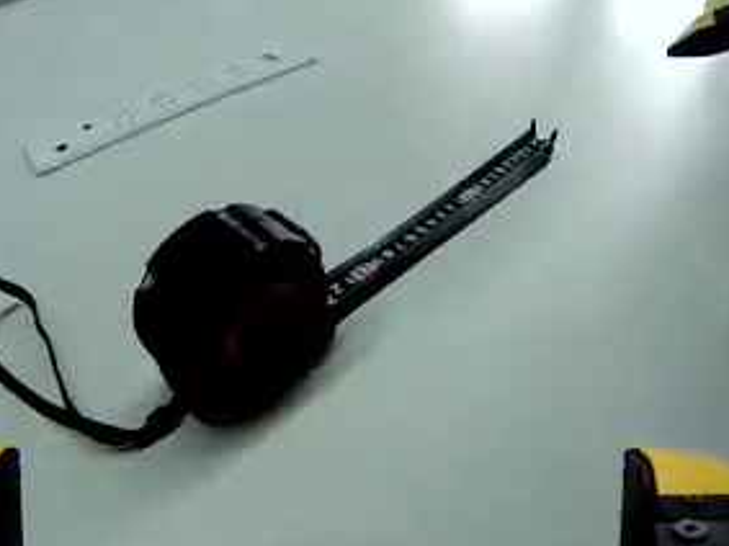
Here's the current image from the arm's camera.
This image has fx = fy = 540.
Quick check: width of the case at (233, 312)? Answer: Around 8.4 cm.
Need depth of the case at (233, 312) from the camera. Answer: Around 20.2 cm.
